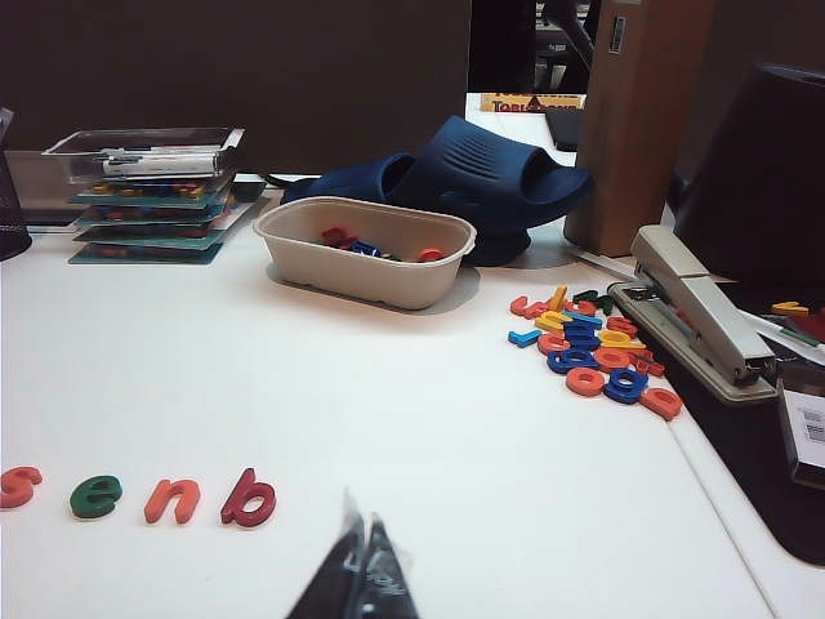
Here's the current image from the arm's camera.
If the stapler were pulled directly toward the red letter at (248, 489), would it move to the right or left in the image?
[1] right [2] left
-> 2
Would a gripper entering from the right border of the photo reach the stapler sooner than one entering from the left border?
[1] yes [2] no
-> 1
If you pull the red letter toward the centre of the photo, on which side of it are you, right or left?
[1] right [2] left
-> 1
